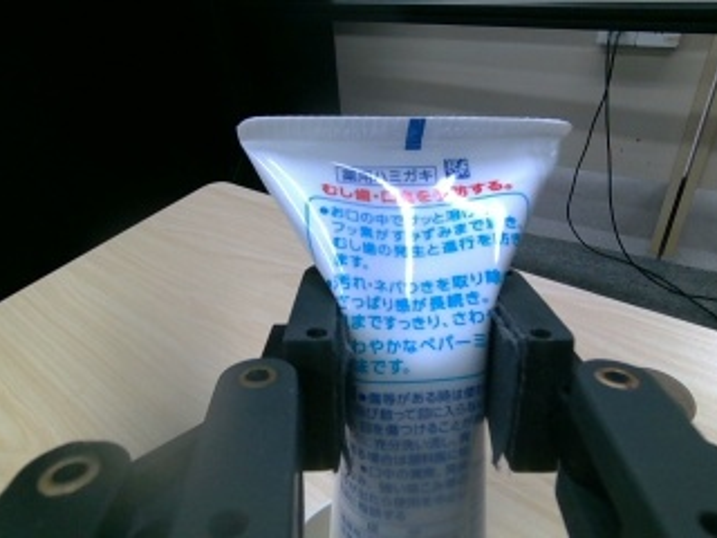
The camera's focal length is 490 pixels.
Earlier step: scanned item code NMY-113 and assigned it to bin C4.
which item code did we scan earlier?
The scanned item code was NMY-113.
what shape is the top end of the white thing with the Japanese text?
It flares out into a wide, flat end with a nearly straight top edge.
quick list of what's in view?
A white toothpaste tube, dark gripper fingers, a light wood desk, black cables, and a white socket or power strip on the wall behind.
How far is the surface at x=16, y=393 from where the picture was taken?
39.2 centimetres
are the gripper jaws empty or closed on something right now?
They're closed on something, with one jaw pressed against each side of it.
